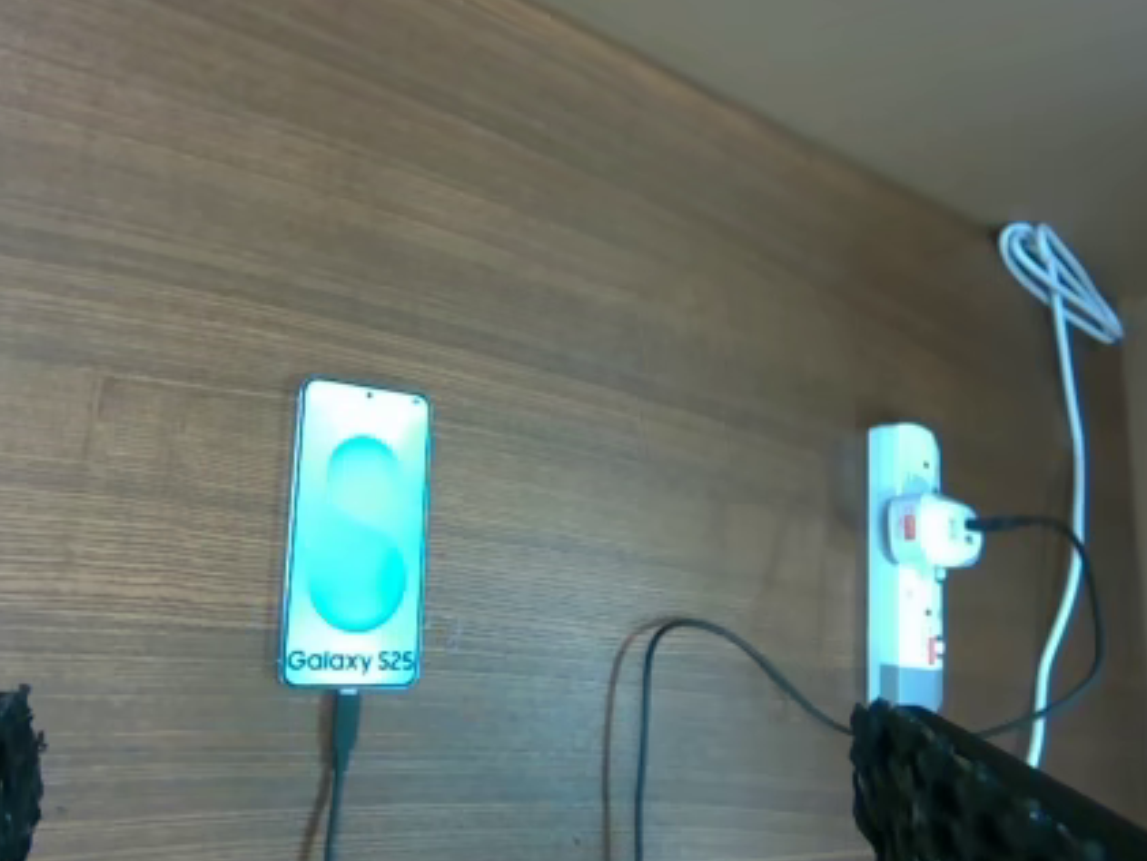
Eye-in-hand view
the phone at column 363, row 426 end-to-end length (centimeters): 14.7
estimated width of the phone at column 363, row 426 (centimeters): 6.7
